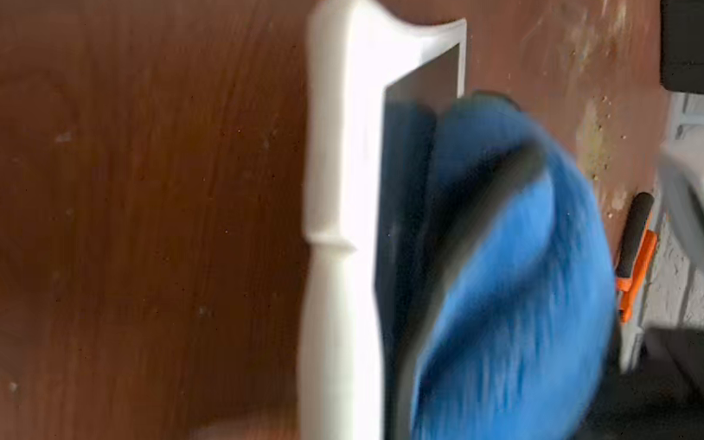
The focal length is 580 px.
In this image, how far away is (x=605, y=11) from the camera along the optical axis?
17.12 inches

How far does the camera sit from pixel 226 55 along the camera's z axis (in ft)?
0.551

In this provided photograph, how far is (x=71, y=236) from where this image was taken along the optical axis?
5.56 inches

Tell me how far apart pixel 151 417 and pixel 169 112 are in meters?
0.083

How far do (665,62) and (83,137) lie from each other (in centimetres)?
61.7

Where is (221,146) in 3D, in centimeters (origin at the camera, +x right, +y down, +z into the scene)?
(-3.9, -2.0, 17.2)

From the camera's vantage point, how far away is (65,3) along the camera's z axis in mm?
130

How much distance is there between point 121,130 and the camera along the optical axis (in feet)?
0.481

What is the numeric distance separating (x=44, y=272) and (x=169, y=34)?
0.211 feet

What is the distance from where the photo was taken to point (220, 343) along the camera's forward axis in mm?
187

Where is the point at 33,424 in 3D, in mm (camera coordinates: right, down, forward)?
(-78, 47, 142)

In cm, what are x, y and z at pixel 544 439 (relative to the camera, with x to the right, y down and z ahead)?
(4.5, 4.8, 13.6)

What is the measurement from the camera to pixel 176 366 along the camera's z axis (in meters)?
0.174

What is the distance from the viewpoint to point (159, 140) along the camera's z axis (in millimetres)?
155

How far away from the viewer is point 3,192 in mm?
127
